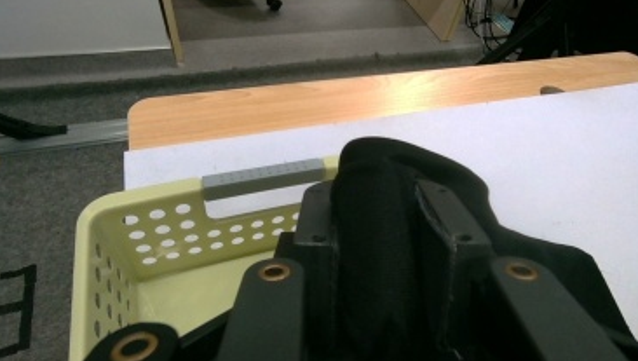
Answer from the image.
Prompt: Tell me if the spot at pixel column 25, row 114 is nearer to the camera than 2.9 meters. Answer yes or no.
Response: yes

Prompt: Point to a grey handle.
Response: column 262, row 178

